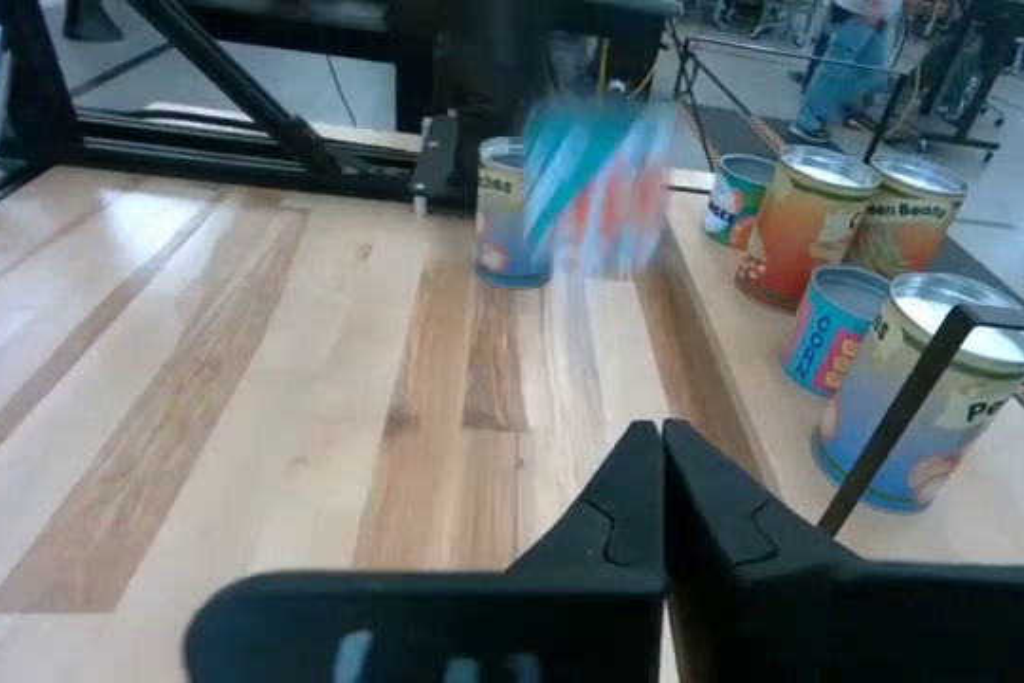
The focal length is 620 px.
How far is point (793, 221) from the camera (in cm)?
40.6
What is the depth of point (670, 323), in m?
0.492
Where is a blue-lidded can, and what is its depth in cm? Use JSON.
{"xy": [846, 293], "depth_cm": 36.6}
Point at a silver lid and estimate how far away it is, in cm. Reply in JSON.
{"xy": [901, 167], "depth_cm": 43.5}
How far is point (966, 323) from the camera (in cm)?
19.5
